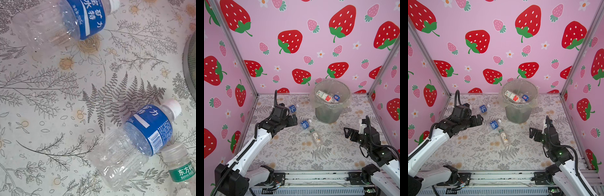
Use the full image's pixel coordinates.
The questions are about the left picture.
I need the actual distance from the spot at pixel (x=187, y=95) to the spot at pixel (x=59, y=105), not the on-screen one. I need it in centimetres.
24.2 cm

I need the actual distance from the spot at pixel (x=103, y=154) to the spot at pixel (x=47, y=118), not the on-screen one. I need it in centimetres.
9.9 cm

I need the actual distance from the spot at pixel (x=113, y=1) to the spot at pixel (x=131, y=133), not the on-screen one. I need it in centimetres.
20.1 cm

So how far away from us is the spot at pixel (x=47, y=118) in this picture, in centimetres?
28.6 cm

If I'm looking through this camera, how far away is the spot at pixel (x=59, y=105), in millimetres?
293 mm

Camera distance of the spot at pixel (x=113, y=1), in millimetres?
302 mm

